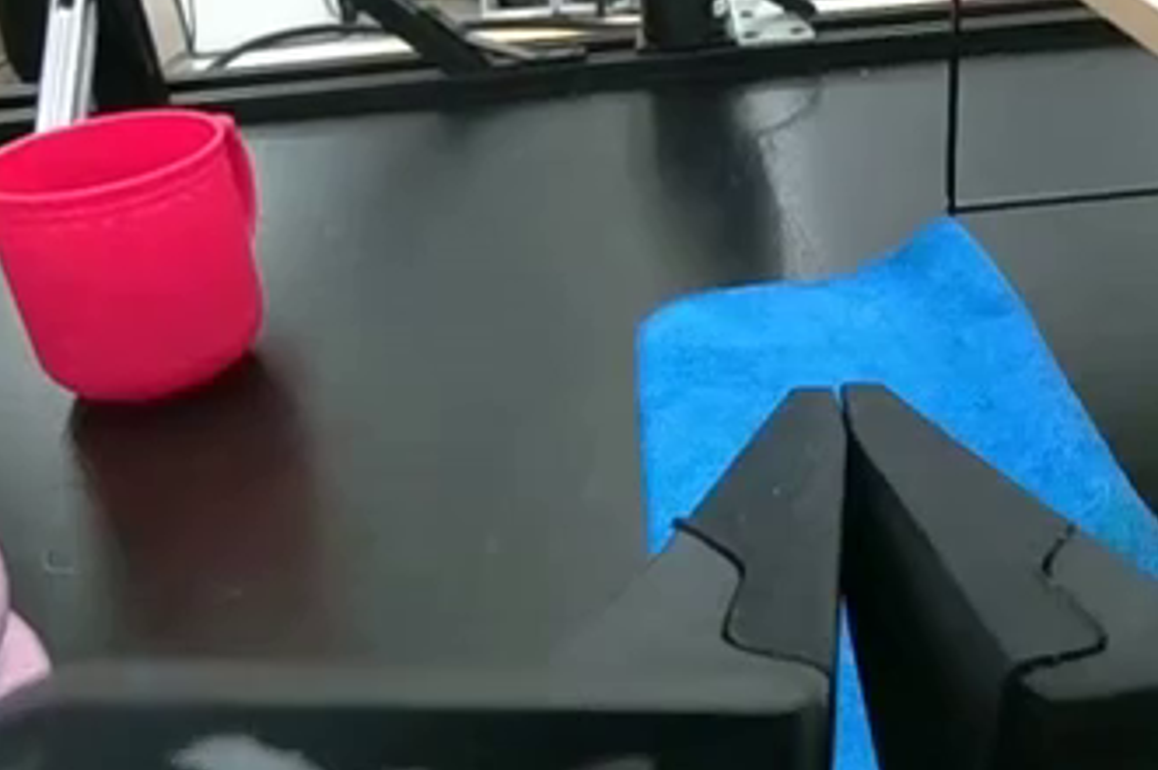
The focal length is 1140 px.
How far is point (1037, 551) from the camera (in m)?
0.070
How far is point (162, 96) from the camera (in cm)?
72.9
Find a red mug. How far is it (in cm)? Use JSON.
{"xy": [113, 197], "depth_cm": 38.2}
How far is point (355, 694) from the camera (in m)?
0.034
